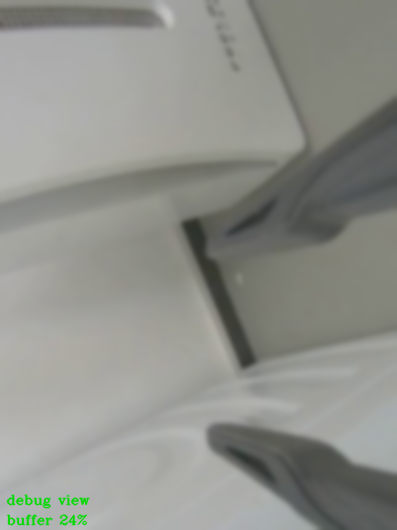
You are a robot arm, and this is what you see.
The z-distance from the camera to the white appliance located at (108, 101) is 0.48 meters.
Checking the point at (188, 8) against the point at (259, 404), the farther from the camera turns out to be the point at (188, 8).
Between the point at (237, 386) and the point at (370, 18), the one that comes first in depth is the point at (370, 18).
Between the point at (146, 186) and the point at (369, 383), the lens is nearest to the point at (369, 383).
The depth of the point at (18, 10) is 0.46 meters.
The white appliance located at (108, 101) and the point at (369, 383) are 0.40 meters apart.
